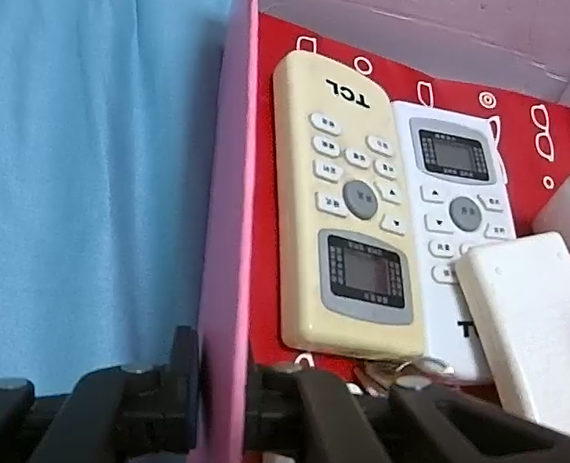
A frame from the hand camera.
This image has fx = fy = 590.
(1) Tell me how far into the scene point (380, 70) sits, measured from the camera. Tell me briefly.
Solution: Looks like 0.281 metres.
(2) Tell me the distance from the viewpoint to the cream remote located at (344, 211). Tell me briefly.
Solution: Its depth is about 0.211 metres.
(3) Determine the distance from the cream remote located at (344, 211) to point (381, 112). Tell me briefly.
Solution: About 0.058 metres.
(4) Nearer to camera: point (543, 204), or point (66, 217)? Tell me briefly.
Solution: I'd say point (66, 217).
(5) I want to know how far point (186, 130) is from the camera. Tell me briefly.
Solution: I'd estimate 0.263 metres.
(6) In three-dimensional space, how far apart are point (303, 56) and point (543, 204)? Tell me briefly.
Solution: My estimate is 0.139 metres.
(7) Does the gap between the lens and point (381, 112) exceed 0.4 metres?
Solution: no
